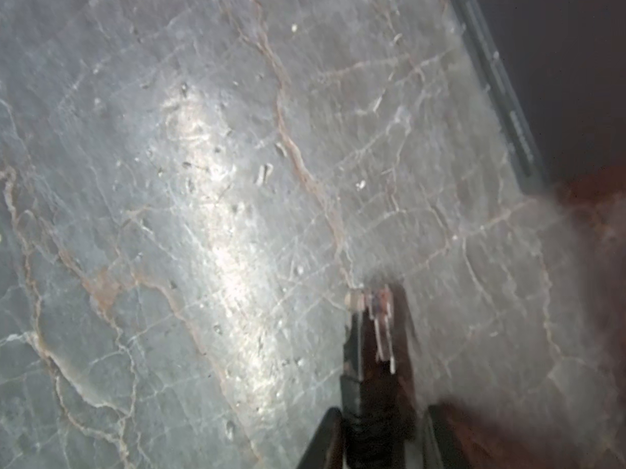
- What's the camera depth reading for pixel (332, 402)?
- 10.1 cm
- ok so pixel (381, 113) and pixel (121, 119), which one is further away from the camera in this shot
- Pixel (121, 119)
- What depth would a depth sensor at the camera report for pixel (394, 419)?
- 9.6 cm
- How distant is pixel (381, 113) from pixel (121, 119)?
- 7.9 cm
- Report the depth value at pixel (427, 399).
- 9.4 cm
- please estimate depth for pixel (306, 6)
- 10.2 cm
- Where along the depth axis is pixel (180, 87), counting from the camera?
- 11.3 cm
